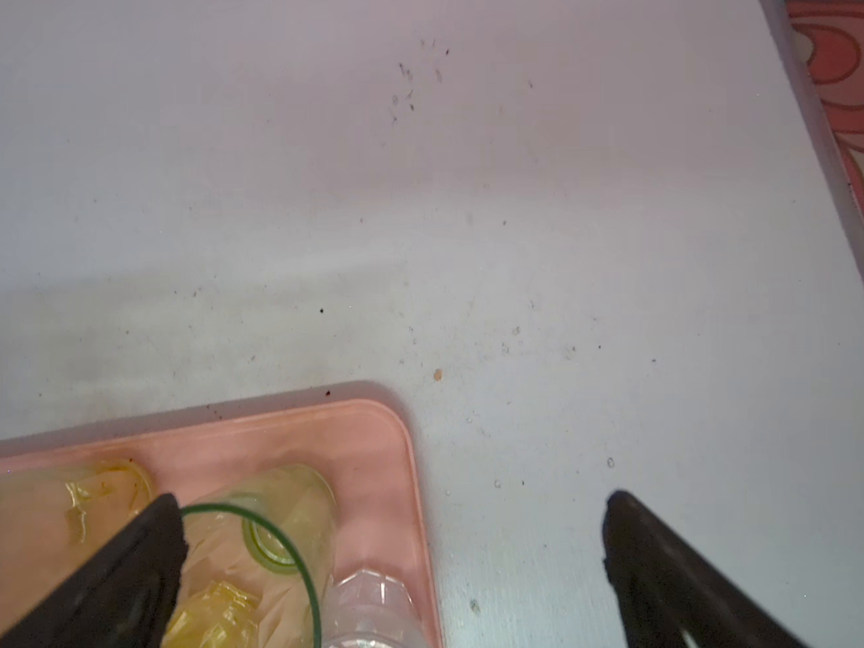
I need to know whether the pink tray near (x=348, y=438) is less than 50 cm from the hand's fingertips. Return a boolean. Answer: true
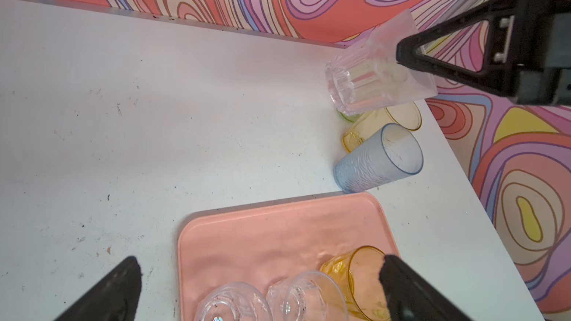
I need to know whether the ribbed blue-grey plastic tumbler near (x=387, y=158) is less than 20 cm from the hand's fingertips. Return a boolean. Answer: false
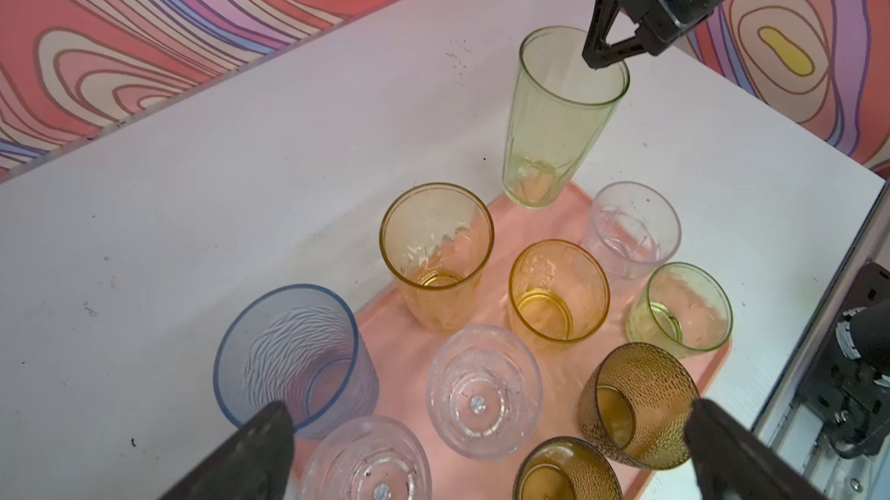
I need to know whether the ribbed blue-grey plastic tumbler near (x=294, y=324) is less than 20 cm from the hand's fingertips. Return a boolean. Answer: false
